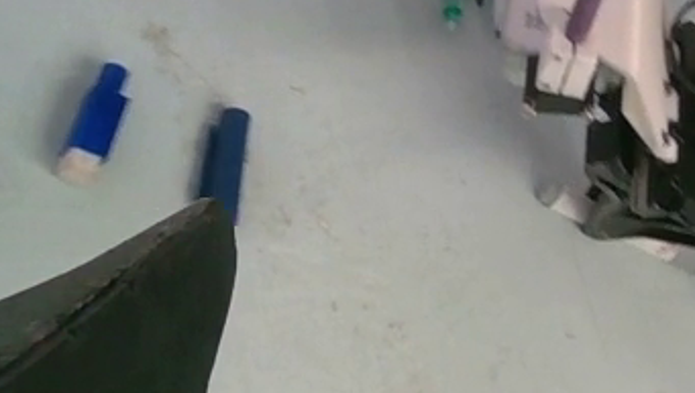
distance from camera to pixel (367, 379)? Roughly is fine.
33 centimetres.
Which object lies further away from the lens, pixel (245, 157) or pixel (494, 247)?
Pixel (494, 247).
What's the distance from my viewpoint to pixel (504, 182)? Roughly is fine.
40 centimetres.
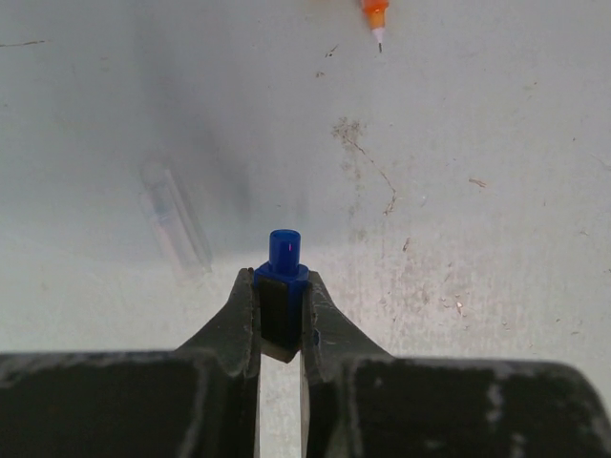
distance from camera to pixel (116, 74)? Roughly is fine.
14 centimetres.
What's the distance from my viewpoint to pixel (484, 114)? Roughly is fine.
16 centimetres.
